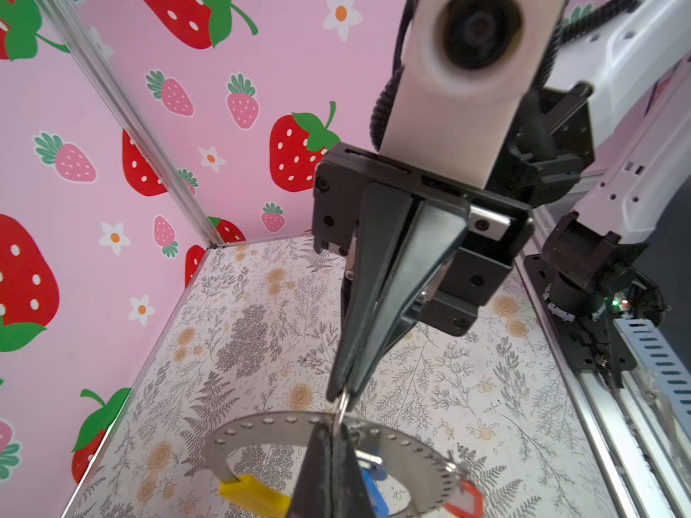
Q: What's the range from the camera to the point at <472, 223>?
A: 138mm
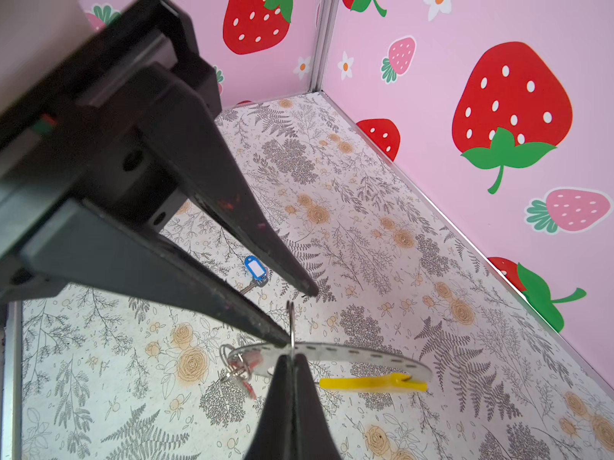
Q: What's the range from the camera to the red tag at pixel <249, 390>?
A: 326mm
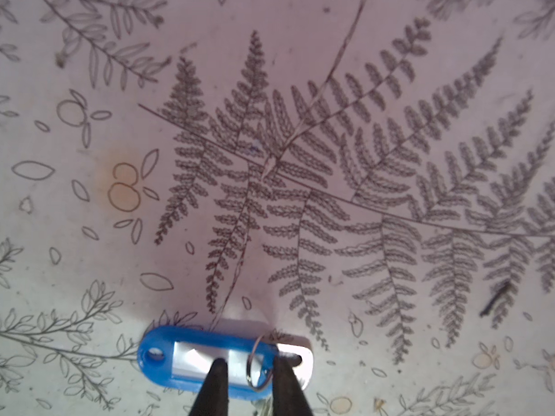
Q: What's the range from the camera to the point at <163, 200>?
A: 86mm
